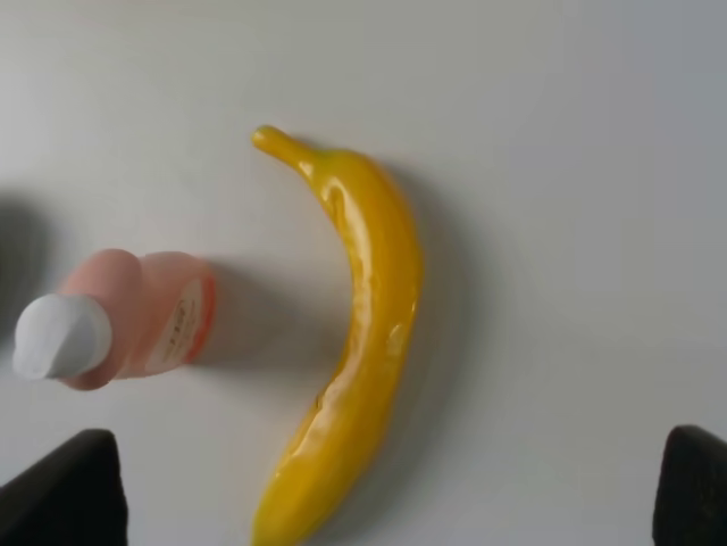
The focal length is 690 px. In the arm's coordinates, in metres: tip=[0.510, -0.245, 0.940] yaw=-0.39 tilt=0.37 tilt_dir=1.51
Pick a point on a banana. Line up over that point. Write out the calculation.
Banana: pixel (370, 306)
Spot straight below the gripper: (409, 322)
Error right in the image ≈ -0.017 m
Error up in the image ≈ 0.008 m
Image right, in the arm's axes = (cos(yaw), sin(yaw)) = (cos(-0.39), sin(-0.39)) = (0.925, -0.380)
Image up, in the arm's axes = (-sin(yaw), cos(yaw)) = (0.380, 0.925)
Move = error right * image right + error up * image up = -0.017 * (0.925, -0.380) + 0.008 * (0.380, 0.925) = (-0.013, 0.014) m
Goal = tip + move = (0.510, -0.245) + (-0.013, 0.014) = (0.497, -0.231) m
Length of the move = sqrt((-0.013)^2 + 0.014^2) = 0.019 m
Lined up before moving (within 0.02 m)? 0.019 < 0.02, so yes
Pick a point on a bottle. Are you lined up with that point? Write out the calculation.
Bottle: pixel (126, 317)
Spot straight below the gripper: (409, 322)
Error right in the image ≈ -0.099 m
Error up in the image ≈ 0.008 m
Image right, in the arm's axes = (cos(yaw), sin(yaw)) = (cos(-0.39), sin(-0.39)) = (0.925, -0.380)
Image up, in the arm's axes = (-sin(yaw), cos(yaw)) = (0.380, 0.925)
Move = error right * image right + error up * image up = -0.099 * (0.925, -0.380) + 0.008 * (0.380, 0.925) = (-0.089, 0.045) m
Goal = tip + move = (0.510, -0.245) + (-0.089, 0.045) = (0.421, -0.200) m
Length of the move = sqrt((-0.089)^2 + 0.045^2) = 0.100 m
Lined up (within 0.02 m)? 0.100 >= 0.02, so no
